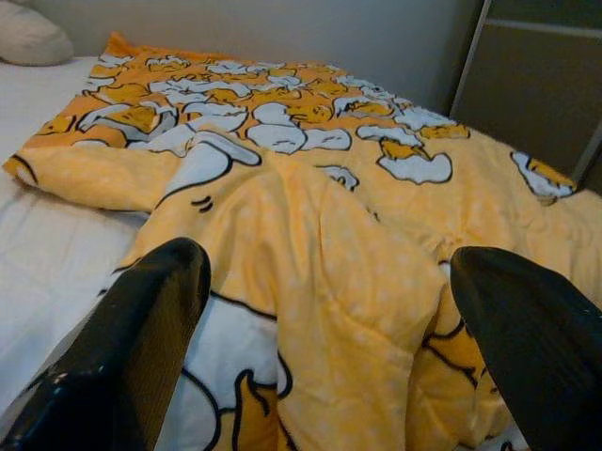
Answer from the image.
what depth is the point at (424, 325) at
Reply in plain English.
Estimated at 322 millimeters.
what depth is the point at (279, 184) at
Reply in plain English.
Estimated at 416 millimeters.
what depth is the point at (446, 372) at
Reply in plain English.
Estimated at 348 millimeters.
